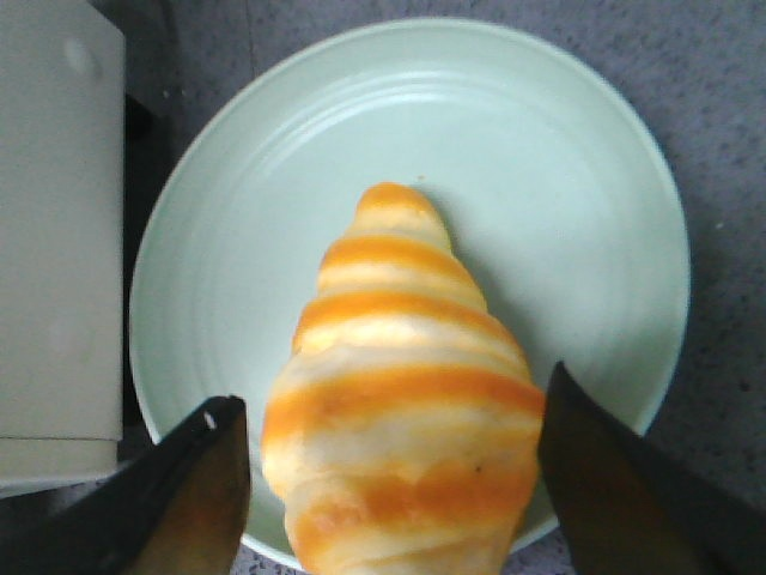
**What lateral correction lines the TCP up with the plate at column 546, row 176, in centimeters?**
5.6 centimeters to the right

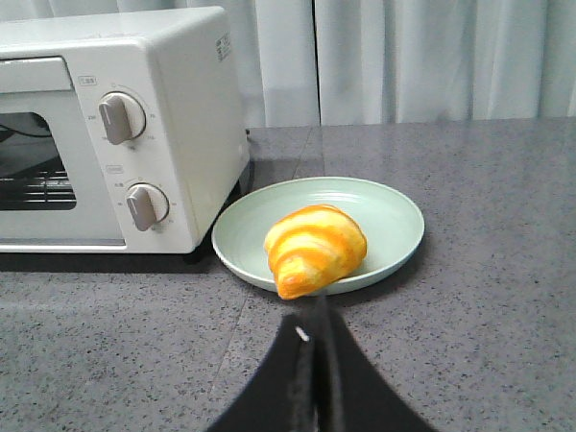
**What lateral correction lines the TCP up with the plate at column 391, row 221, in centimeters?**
8.1 centimeters to the right

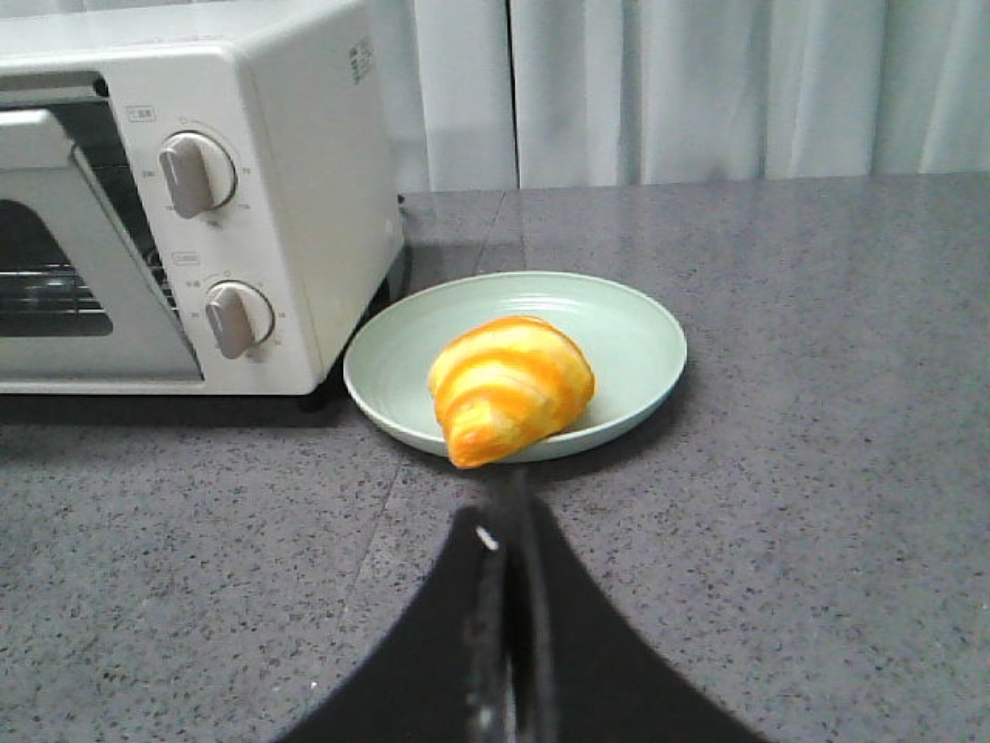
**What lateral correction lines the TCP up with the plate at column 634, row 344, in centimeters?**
8.3 centimeters to the right

